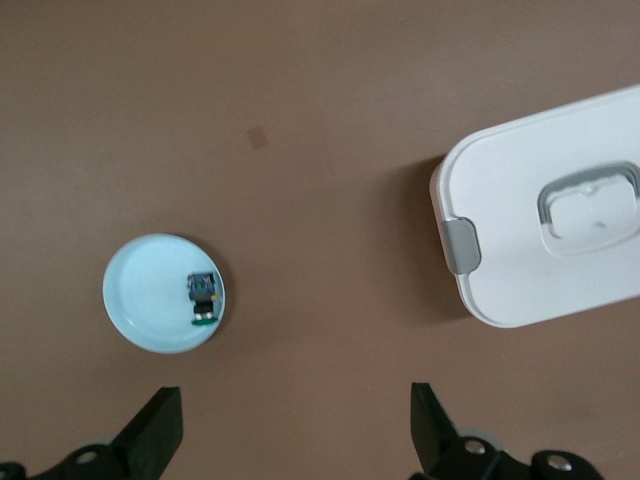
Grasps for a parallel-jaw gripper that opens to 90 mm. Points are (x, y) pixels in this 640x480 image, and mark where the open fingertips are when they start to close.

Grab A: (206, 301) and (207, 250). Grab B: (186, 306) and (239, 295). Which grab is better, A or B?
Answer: B

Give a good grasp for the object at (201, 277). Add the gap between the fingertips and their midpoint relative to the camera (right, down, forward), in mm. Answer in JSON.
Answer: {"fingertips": [[181, 294], [237, 310]], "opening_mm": 88, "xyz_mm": [-176, 90, 600]}

